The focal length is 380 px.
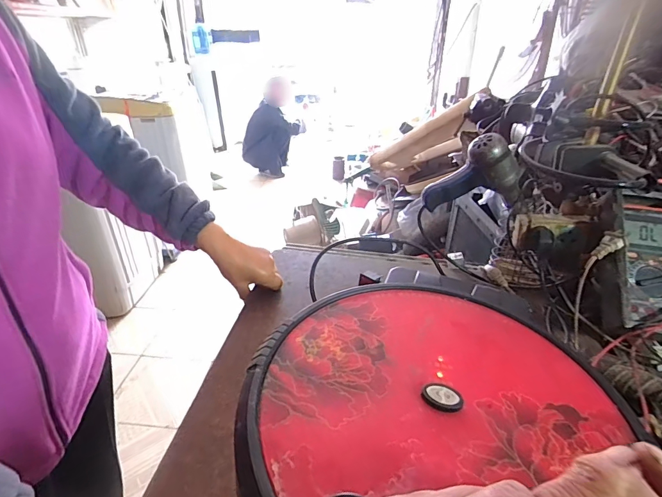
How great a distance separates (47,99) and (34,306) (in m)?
0.27

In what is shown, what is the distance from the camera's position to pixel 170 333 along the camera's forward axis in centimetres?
171.4

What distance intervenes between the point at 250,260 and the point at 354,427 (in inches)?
13.40

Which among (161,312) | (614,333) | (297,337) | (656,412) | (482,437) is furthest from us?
(161,312)

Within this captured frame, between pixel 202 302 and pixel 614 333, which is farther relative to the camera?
pixel 202 302

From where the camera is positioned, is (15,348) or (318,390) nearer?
(318,390)

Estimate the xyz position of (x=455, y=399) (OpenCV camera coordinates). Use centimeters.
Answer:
(10.6, 12.8, 33.2)

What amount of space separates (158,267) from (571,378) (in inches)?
80.57

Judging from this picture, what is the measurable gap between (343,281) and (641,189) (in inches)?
17.66

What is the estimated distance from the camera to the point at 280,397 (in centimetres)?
33.2

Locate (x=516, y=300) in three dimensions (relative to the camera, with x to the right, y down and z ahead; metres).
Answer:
(0.230, 0.063, 0.479)

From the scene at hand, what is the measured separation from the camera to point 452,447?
30.1cm

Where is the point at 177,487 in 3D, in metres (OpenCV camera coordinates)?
(-0.148, 0.230, 0.377)

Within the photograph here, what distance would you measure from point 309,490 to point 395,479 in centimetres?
6.1

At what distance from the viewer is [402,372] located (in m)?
0.36

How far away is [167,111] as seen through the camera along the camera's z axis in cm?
222.4

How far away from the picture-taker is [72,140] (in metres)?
0.52

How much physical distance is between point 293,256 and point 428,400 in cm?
43.9

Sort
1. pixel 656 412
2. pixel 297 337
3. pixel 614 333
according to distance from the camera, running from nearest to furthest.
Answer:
1. pixel 297 337
2. pixel 656 412
3. pixel 614 333

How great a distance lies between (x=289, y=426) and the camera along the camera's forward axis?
1.013ft

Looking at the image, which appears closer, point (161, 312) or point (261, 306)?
point (261, 306)

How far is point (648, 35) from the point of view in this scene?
1.69 meters

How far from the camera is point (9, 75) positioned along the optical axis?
0.43m
